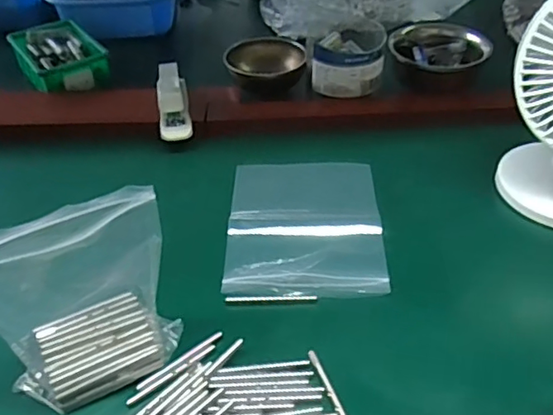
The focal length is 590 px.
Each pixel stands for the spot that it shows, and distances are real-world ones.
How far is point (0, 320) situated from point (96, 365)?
0.08m

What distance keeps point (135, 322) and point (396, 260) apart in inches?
9.35

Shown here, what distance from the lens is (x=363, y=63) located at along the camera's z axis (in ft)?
2.29

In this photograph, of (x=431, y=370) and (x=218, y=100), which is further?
(x=218, y=100)

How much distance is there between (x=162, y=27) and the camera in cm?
89.8

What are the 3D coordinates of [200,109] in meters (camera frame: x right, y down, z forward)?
(-0.091, -0.118, 0.704)

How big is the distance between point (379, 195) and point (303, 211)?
0.09 meters

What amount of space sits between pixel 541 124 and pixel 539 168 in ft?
0.37

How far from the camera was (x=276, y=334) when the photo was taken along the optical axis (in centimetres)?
48.0

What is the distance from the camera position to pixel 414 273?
526 mm

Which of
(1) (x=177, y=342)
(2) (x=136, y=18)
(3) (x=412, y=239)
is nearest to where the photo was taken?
(1) (x=177, y=342)

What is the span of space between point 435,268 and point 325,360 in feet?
0.47

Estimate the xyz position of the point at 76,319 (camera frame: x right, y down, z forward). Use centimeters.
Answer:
(-15.6, 8.7, 45.7)

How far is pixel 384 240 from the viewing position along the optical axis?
1.837 feet

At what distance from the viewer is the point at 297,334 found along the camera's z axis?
480 millimetres

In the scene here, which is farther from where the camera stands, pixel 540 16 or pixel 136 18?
pixel 136 18

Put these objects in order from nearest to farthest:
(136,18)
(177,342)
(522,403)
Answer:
(522,403), (177,342), (136,18)

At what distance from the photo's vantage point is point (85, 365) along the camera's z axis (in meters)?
0.44

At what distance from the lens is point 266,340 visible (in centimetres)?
47.5

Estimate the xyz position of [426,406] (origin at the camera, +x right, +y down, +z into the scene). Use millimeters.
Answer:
(110, 146, 430)

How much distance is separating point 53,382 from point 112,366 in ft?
0.14

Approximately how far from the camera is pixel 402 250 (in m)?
0.55
